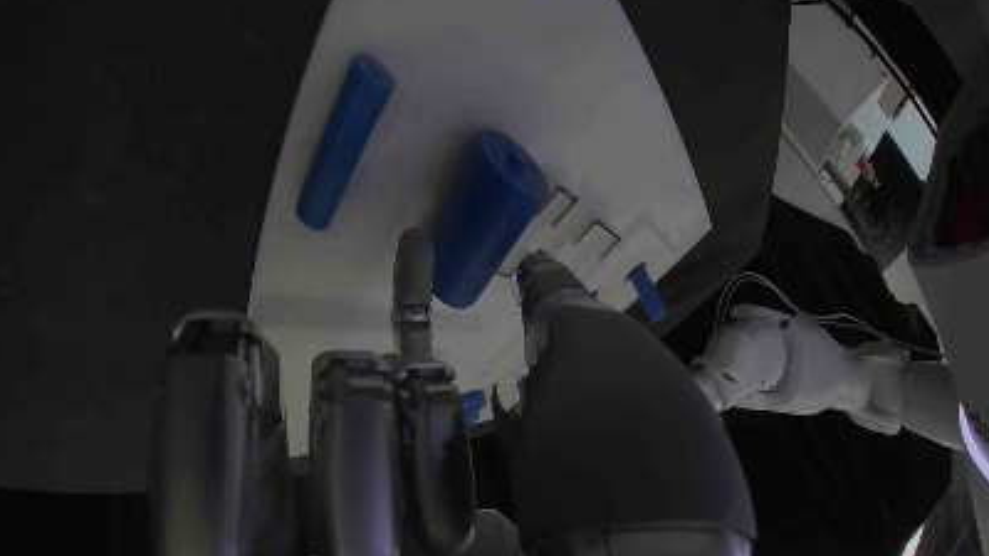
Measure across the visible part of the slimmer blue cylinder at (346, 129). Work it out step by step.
Real size ≈ 4.7 cm
Opposite edges: (303, 222), (377, 63)
Size in pixels = sqrt((377 - 303)^2 + (222 - 63)^2) = 175 px
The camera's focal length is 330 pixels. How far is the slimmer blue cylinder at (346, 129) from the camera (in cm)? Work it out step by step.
Distance = focal length * real size / size in pixels = 330 * 4.7 / 175 = 8.9 cm
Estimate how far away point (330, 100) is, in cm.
8.7
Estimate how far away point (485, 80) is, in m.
0.104
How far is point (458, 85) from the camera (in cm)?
10.1
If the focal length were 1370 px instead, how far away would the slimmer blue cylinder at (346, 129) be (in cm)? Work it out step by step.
Distance = focal length * real size / size in pixels = 1370 * 4.7 / 175 = 36.8 cm
